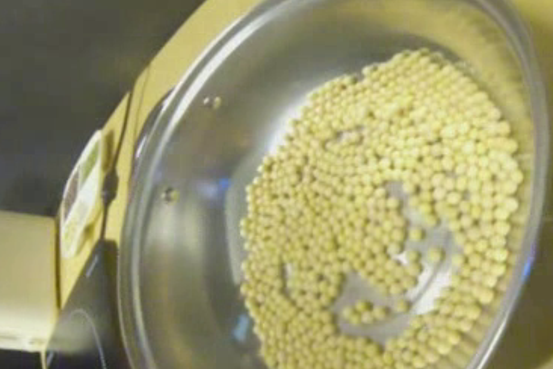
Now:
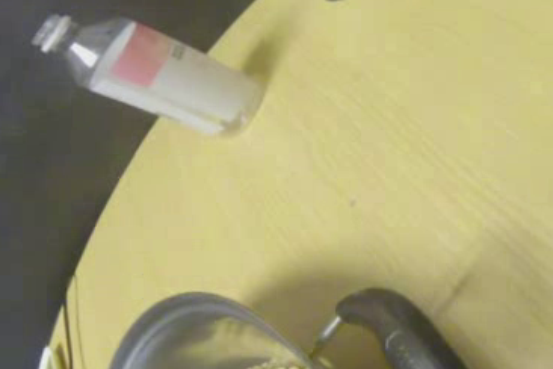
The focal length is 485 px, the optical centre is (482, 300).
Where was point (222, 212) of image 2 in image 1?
out of view
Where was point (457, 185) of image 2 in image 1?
out of view
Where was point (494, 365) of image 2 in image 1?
out of view
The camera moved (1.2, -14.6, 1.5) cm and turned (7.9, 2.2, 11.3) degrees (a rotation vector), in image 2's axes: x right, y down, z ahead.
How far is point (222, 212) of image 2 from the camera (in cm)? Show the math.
Match in image 1: out of view, so can't triangulate
Estimated depth ~ 30.9 cm
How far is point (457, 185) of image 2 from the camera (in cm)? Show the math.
Match in image 1: out of view, so can't triangulate
Estimated depth ~ 22.6 cm
